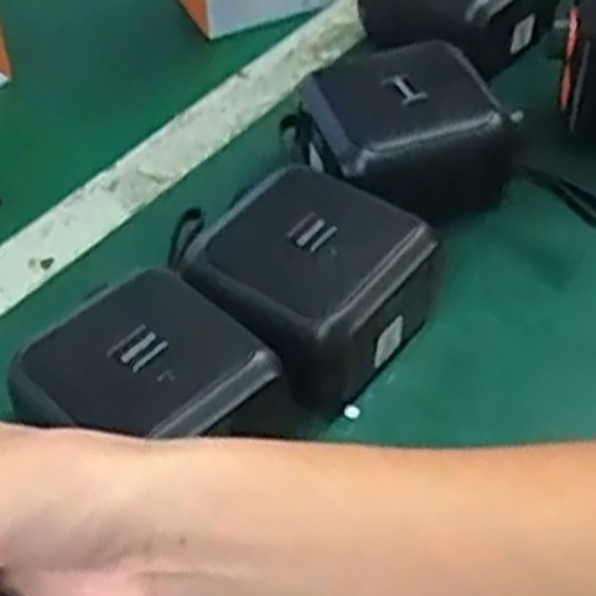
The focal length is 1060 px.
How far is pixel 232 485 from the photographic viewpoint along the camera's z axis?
1.092ft

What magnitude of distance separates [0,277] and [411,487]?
27.6 cm

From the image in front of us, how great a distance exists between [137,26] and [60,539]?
0.49 metres

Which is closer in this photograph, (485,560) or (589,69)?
(485,560)

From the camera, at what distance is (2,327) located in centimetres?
51.9

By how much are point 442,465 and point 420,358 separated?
15.0cm

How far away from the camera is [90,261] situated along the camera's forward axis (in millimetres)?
548

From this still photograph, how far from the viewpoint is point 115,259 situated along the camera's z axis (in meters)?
0.56

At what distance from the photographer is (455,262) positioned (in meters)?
0.52

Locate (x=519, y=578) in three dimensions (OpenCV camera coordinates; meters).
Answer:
(0.069, 0.088, 0.336)

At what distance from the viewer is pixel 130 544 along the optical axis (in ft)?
1.07

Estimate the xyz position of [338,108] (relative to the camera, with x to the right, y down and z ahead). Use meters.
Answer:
(0.020, -0.095, 0.532)

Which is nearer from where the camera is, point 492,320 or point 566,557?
point 566,557

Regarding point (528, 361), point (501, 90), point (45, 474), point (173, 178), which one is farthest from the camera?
point (501, 90)

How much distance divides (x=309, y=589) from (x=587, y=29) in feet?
1.07

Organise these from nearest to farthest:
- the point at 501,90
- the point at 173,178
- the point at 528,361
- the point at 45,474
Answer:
the point at 45,474 < the point at 528,361 < the point at 173,178 < the point at 501,90

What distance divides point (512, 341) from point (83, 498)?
0.822 ft

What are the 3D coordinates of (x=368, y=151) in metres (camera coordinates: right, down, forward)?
(0.033, -0.069, 0.503)

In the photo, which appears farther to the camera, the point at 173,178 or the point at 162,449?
the point at 173,178

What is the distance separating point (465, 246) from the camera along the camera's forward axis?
1.713 feet

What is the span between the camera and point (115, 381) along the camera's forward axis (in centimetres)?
42.2

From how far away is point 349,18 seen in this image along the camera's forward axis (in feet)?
2.17

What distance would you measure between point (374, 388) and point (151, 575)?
0.555ft
